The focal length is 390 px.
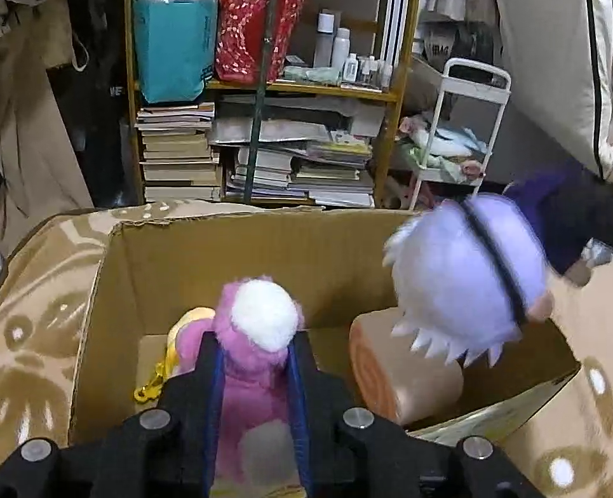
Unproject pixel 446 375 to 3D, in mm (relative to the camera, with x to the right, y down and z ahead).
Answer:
(89, 78, 225)

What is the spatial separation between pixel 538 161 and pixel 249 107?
3.994 ft

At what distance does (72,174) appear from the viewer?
0.828 m

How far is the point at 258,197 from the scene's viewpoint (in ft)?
3.504

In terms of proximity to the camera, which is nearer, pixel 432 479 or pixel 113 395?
pixel 432 479

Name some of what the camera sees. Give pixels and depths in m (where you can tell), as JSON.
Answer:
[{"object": "cream recliner", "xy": [578, 21]}, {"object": "small white trolley", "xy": [463, 128], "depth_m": 1.072}, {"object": "pink plush toy", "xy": [244, 390], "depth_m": 0.105}, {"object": "peach roll-shaped cushion", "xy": [401, 370], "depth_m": 0.224}, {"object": "open cardboard box", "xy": [107, 338], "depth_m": 0.175}, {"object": "clip", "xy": [164, 357]}]

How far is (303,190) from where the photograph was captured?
3.607 ft

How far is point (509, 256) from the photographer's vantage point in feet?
0.433

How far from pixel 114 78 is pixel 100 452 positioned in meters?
1.045

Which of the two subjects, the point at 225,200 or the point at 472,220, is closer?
the point at 472,220

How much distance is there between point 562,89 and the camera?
2.406ft

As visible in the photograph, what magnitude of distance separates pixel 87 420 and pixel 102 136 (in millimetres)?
977

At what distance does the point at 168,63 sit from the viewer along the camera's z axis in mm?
770

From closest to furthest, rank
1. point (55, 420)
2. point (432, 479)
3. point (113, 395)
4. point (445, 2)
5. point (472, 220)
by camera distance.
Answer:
1. point (432, 479)
2. point (472, 220)
3. point (113, 395)
4. point (55, 420)
5. point (445, 2)

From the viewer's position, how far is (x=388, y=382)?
0.723 ft

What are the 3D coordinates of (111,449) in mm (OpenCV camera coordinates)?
(-37, 39, 62)

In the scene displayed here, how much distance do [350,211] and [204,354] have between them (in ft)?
0.551

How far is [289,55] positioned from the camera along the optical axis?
3.341 feet
